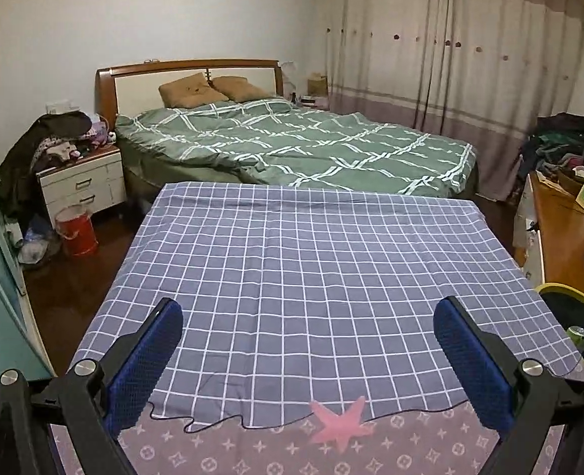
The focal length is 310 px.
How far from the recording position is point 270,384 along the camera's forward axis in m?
0.265

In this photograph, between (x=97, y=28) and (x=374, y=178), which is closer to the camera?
(x=374, y=178)

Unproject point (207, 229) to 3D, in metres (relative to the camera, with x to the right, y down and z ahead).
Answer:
(-0.139, -0.011, 0.496)

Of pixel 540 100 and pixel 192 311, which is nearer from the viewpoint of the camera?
pixel 192 311

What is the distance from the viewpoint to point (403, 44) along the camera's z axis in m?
2.629

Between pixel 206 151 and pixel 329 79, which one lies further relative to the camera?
pixel 329 79

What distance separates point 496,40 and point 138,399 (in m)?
3.355

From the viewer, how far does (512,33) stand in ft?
6.143

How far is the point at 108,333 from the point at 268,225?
1.008 ft

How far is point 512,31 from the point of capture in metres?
1.863

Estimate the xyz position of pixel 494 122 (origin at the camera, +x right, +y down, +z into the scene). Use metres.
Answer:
(1.959, -1.078, 2.375)

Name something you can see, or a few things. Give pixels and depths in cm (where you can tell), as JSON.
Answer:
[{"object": "green can", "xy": [578, 334]}, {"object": "table", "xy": [307, 268], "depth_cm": 42.2}, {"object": "red bucket", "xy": [76, 229], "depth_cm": 145.8}, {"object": "white nightstand", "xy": [83, 182], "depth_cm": 158.9}, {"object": "green quilt", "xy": [297, 142]}]

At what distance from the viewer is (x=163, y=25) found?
6.189ft

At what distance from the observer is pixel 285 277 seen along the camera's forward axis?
40.3cm

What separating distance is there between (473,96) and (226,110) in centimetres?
231.7

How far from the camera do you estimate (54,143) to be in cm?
136.7

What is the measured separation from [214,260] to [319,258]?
151mm

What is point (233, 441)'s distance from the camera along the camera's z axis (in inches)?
8.34
